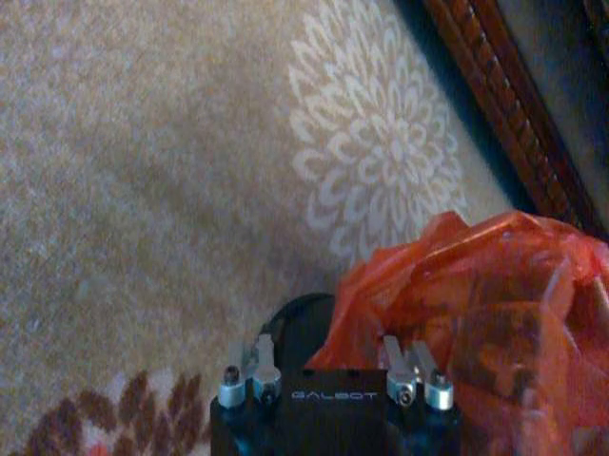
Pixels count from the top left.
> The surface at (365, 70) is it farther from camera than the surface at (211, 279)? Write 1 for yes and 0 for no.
1
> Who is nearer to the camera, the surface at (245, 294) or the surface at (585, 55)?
surface at (245, 294)
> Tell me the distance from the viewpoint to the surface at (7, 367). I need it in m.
0.218
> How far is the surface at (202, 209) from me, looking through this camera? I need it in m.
0.321
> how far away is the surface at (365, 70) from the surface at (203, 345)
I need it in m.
0.406
